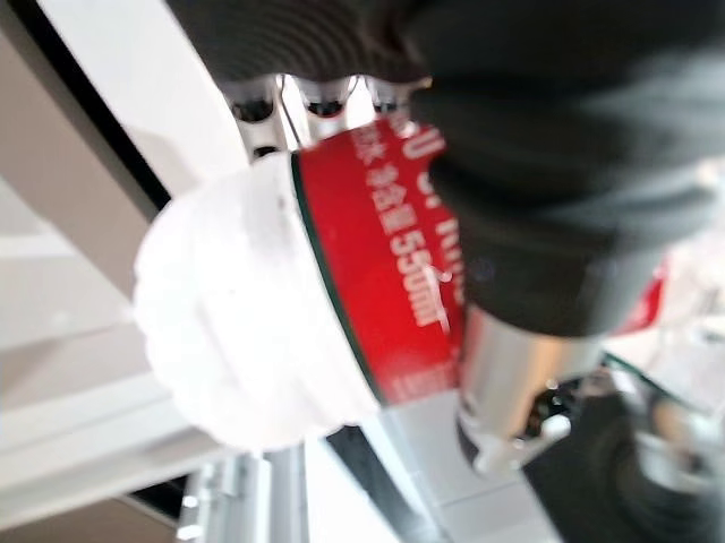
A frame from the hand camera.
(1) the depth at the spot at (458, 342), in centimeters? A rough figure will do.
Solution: About 8 centimeters from the camera.
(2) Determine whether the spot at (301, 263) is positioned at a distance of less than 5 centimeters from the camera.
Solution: No
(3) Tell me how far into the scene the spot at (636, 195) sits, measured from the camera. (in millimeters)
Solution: It's roughly 50 millimeters from the lens.
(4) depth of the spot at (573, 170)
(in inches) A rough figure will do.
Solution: Looks like 2 inches.
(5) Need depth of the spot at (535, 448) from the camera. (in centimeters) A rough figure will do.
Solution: Close to 9 centimeters.
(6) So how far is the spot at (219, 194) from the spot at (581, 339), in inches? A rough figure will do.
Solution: Just about 3 inches.
